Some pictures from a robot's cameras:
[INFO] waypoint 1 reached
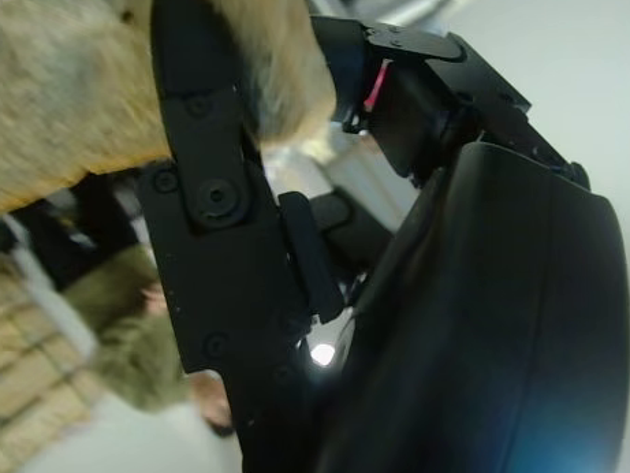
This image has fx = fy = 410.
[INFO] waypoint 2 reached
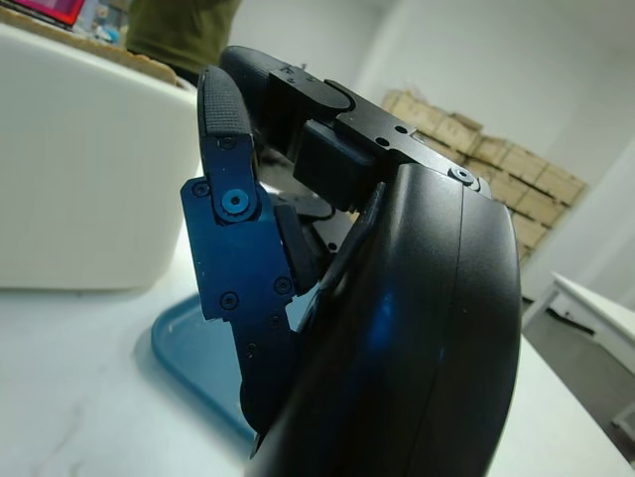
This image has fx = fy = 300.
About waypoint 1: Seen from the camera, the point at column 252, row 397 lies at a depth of 7.0 centimetres.
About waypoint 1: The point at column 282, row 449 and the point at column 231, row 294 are 2.7 centimetres apart.
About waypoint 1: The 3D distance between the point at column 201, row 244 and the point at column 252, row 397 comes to 2.8 centimetres.
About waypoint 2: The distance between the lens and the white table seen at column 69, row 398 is 16.9 centimetres.
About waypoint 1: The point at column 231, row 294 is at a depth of 7.4 centimetres.
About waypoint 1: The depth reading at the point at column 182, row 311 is 7.3 centimetres.
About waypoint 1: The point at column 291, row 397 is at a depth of 6.9 centimetres.
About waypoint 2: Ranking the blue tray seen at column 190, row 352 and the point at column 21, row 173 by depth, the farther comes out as the blue tray seen at column 190, row 352.
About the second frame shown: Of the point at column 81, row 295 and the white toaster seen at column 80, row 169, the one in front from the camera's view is the white toaster seen at column 80, row 169.
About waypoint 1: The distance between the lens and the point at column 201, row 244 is 7.6 centimetres.
